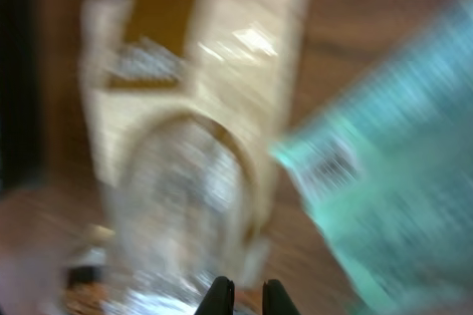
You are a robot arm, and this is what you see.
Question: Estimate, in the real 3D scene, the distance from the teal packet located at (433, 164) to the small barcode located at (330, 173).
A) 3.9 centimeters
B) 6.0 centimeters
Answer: A

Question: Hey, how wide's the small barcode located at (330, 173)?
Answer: 1.9 centimeters

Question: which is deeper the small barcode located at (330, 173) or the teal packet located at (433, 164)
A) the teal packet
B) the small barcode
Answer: B

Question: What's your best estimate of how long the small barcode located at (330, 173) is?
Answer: 2.8 centimeters

